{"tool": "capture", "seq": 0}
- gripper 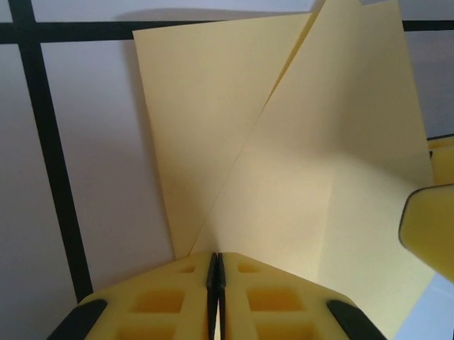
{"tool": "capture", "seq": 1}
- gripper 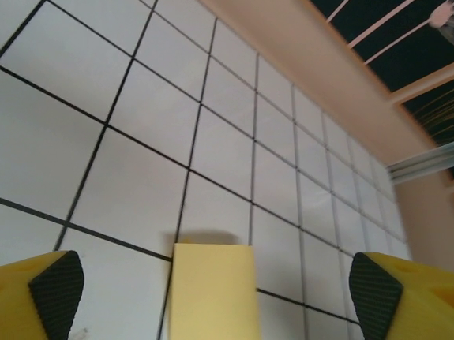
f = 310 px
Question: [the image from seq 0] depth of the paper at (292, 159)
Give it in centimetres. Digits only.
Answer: 10.0

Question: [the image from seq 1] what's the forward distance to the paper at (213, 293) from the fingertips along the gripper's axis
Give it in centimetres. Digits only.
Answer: 12.7

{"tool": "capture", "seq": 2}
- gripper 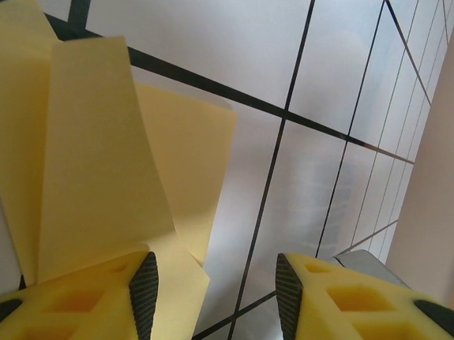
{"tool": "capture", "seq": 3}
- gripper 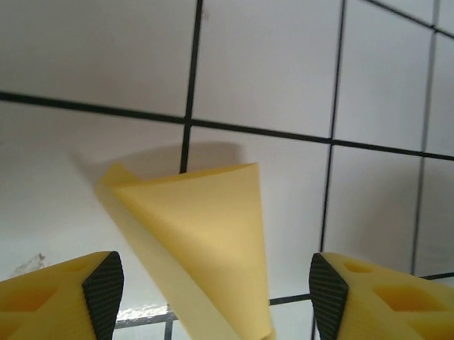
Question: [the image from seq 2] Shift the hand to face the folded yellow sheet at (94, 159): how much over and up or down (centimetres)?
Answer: 2.9 left / 3.8 up

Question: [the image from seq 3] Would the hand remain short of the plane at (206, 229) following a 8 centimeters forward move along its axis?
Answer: No

